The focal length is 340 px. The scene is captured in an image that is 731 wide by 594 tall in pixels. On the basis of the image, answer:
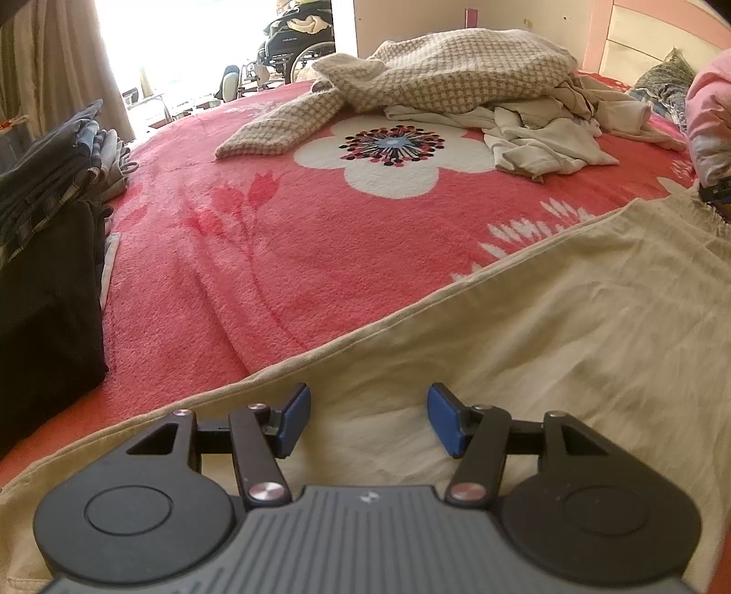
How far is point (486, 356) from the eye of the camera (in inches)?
6.46

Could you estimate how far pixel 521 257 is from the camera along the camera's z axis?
0.203 metres

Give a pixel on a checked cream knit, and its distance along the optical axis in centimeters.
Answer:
(437, 69), 40.2 centimeters

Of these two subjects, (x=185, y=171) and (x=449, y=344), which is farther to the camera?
(x=185, y=171)

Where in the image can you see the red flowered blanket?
(237, 237)

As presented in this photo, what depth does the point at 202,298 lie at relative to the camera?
212 millimetres

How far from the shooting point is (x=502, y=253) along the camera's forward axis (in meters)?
0.225

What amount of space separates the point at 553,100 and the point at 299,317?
46.8 centimetres

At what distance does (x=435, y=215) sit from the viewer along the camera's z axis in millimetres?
258

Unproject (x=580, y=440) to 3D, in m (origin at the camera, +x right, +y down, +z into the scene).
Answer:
(0.057, 0.034, 0.075)

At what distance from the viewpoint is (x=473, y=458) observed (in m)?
0.073

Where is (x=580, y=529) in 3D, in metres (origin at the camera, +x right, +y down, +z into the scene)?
(0.038, 0.039, 0.043)

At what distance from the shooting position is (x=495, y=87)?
36.7 centimetres

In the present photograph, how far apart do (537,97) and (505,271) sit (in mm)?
365

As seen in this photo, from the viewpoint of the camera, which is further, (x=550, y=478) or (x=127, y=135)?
(x=127, y=135)

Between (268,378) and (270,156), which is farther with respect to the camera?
(270,156)

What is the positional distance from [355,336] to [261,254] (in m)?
0.117

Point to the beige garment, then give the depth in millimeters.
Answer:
[548,329], 172 millimeters

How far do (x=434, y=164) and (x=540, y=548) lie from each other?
0.340m

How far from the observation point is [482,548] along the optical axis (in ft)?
0.147
